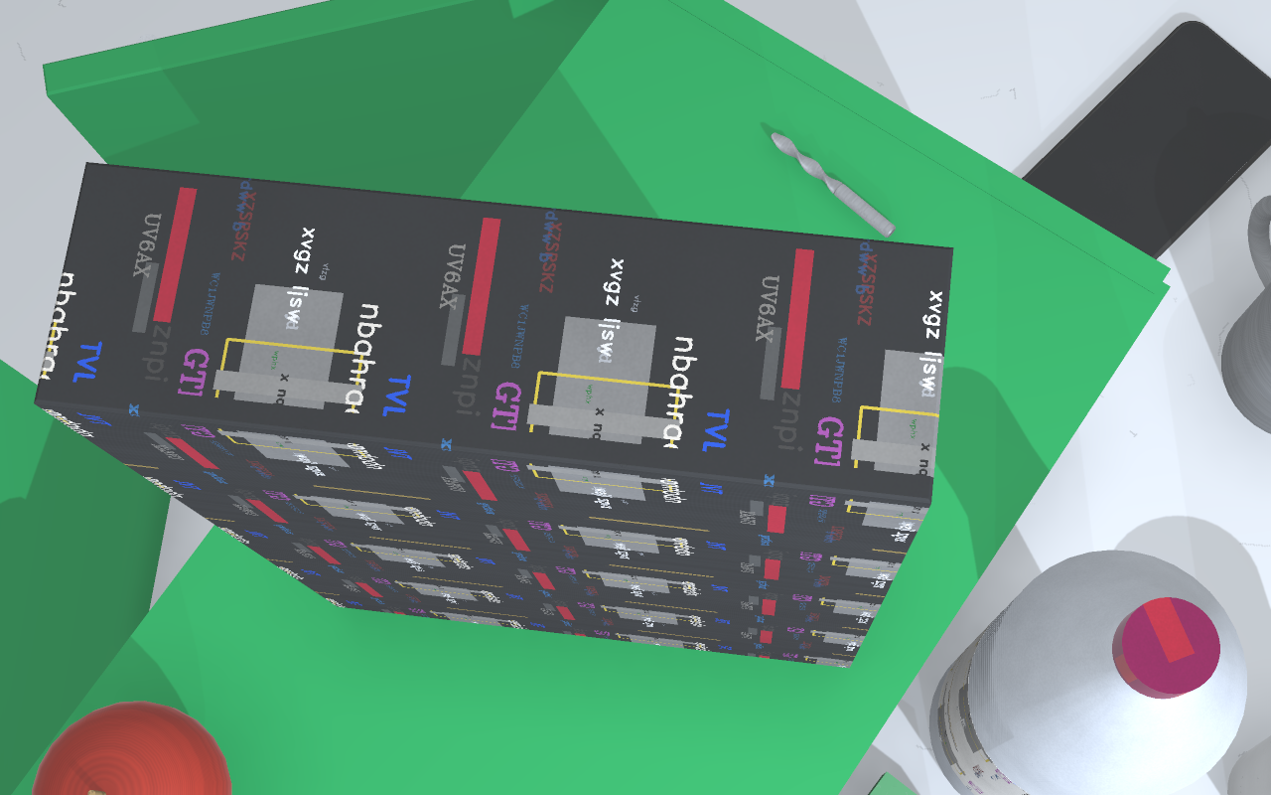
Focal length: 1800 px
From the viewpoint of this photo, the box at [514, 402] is 36.9 centimeters away.
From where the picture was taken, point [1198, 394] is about 89.5 centimeters away.
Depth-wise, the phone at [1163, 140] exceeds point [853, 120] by 22.8 centimeters.
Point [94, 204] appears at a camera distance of 38.6 centimeters.
